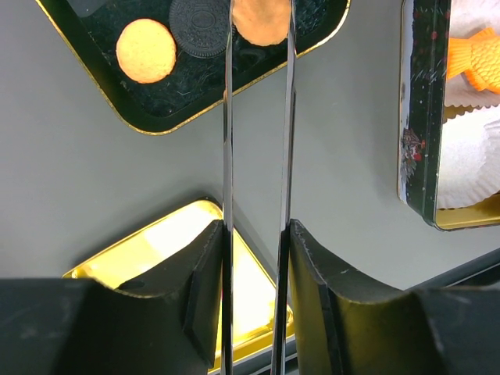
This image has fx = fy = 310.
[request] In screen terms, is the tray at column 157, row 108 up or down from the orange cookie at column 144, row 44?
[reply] Down.
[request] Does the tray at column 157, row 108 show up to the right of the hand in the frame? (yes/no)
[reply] No.
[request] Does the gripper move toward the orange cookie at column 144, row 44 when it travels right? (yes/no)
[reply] No.
